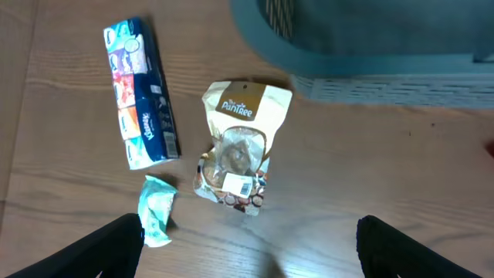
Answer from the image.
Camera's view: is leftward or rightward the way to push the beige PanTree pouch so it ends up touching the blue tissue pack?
leftward
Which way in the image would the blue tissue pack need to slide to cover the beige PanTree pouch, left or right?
right
